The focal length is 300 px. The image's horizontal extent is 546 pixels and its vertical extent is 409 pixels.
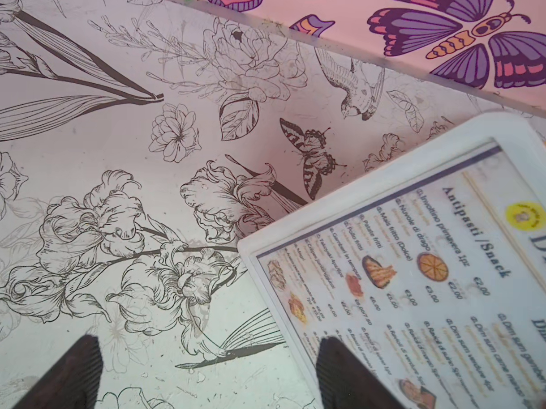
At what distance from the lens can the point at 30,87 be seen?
251mm

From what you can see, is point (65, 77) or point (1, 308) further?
point (65, 77)

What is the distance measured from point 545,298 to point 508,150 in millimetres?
66

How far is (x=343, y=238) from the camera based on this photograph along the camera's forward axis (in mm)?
208

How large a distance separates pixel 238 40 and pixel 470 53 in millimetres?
356

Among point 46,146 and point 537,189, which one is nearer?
point 537,189

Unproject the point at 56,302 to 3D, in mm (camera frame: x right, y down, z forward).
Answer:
(-181, 78, 227)

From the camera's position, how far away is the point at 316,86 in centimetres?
40.6

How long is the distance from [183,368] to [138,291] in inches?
2.91

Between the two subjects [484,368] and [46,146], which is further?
[46,146]

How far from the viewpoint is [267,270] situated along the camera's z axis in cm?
26.6

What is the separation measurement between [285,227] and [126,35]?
272mm

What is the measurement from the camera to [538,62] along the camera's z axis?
523 mm

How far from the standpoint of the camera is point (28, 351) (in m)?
0.212

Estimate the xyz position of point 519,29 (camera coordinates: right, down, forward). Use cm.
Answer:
(32.0, -22.2, 46.6)

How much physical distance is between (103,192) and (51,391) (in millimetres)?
232

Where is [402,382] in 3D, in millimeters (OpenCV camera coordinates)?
(81, 109, 229)

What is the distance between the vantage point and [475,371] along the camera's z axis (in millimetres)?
200

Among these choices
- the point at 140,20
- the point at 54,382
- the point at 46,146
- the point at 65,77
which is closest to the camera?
the point at 54,382

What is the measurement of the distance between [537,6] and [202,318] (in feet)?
1.745

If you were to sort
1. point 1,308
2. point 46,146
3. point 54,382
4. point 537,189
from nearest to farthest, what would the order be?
1. point 54,382
2. point 537,189
3. point 1,308
4. point 46,146

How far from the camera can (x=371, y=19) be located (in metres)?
0.436

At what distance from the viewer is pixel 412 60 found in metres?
0.510
